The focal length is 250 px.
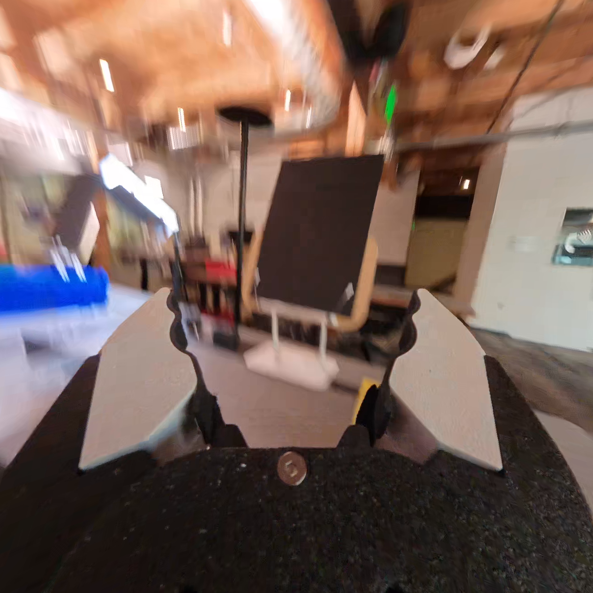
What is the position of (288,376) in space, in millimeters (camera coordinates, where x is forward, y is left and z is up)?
(607, 21, -195)

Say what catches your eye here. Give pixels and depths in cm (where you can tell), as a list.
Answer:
- blue bin (51,288): 77.1 cm
- yellow bin (361,397)
- black pole (242,224): 180.9 cm

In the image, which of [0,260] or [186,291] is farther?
[186,291]

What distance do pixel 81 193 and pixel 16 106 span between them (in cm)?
411.1

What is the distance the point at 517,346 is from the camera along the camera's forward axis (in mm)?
3428

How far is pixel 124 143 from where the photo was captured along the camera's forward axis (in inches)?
177.40

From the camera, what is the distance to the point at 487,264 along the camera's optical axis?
12.824ft

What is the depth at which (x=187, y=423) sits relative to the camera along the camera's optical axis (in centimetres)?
6.8

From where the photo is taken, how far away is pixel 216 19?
2.687m

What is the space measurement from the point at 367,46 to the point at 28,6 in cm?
373.1

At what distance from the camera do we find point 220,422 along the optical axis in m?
0.431

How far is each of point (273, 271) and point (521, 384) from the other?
2.858 m

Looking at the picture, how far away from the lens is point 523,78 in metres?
3.000

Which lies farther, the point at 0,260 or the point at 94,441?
the point at 0,260

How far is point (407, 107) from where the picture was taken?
3.531 meters

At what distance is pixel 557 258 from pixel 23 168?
339.49 inches

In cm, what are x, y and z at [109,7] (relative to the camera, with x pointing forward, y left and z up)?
(233.3, 175.1, 270.9)

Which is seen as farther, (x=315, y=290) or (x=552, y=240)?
(x=552, y=240)
